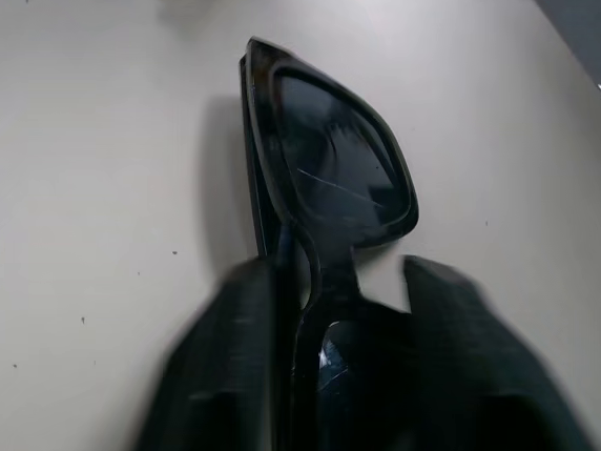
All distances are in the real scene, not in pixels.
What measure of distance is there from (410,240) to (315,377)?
0.190 ft

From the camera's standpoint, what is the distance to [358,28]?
15.4 centimetres

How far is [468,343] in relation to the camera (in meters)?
0.07

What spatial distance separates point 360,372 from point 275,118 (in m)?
0.07

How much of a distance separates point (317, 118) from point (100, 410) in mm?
89

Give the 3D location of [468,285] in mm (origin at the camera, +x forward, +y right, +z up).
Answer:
(88, 36, -13)

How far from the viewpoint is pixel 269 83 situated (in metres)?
0.11

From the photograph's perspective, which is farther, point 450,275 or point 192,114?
point 192,114

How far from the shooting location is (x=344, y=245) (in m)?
0.10

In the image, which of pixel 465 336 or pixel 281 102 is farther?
pixel 281 102

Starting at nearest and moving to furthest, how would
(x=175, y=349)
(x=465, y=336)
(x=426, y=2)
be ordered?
(x=465, y=336) < (x=175, y=349) < (x=426, y=2)

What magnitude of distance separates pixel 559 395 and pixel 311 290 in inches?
1.86

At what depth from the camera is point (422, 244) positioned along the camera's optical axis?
0.12 meters

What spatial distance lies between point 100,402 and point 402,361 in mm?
62

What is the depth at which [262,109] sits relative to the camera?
4.25 inches

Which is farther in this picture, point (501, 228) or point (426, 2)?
point (426, 2)

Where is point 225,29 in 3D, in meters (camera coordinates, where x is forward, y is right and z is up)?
(0.142, -0.026, 0.067)

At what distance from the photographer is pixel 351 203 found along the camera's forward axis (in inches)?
4.17

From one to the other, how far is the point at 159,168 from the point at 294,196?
0.136 ft

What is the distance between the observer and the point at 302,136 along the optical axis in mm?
110

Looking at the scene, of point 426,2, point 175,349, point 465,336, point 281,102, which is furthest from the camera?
point 426,2

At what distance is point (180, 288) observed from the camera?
0.325 ft

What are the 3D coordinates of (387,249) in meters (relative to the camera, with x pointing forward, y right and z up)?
(0.119, 0.025, -0.007)
